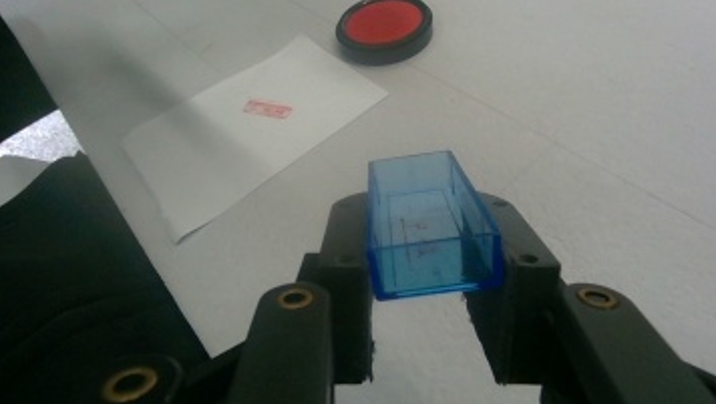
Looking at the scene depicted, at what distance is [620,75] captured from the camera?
0.818 feet

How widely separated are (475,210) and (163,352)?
18.3 centimetres

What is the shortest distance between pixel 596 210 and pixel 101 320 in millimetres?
247

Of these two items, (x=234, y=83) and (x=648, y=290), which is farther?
(x=234, y=83)

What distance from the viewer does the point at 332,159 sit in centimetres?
25.5

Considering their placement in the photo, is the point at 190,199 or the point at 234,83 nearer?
the point at 190,199

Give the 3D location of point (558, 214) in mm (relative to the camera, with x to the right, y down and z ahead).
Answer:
(96, 6, 205)

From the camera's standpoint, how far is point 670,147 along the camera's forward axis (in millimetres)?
214

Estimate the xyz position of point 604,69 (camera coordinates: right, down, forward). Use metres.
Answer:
(0.148, -0.080, 0.255)

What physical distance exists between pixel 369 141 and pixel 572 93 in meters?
0.122

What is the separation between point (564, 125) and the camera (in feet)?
0.774

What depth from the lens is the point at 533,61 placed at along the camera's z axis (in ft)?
0.889

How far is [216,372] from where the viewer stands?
0.209ft

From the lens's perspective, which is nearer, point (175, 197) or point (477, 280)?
point (477, 280)

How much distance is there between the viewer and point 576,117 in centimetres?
23.7

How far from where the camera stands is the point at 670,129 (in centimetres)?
22.0

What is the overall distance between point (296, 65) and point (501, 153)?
16.4 centimetres

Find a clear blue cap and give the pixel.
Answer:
[427, 228]
